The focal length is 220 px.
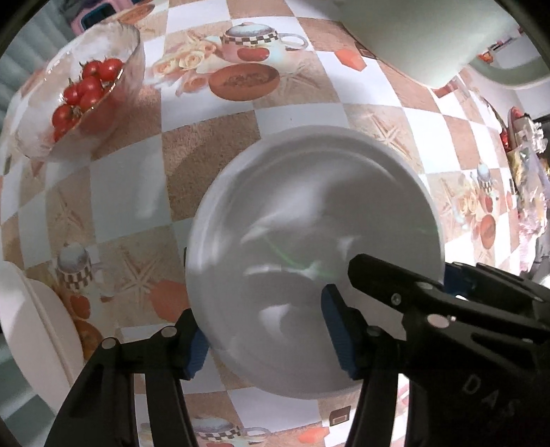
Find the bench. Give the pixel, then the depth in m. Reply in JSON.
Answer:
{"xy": [213, 163], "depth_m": 0.126}

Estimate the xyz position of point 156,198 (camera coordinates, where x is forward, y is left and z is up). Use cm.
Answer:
(12.0, 7.3, 1.6)

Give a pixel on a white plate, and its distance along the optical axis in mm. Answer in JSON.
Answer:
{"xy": [311, 261], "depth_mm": 126}

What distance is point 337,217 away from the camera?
12.7 centimetres

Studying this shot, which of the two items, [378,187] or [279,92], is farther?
[279,92]

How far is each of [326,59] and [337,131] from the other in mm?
112

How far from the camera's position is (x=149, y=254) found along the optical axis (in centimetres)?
11.8

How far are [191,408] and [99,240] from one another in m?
0.144

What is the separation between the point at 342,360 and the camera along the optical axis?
7.1 cm

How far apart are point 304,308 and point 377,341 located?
62mm

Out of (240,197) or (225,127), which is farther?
(225,127)

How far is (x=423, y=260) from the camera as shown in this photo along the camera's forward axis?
0.329 ft

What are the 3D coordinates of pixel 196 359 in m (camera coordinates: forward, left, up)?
(0.070, 0.031, -0.054)

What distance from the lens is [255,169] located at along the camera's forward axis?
0.091 metres

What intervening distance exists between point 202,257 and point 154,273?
6.0cm

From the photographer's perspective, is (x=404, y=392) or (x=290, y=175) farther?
(x=404, y=392)

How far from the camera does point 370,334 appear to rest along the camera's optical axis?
6.9cm

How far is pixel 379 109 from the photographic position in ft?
0.469

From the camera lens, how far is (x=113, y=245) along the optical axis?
0.376 ft
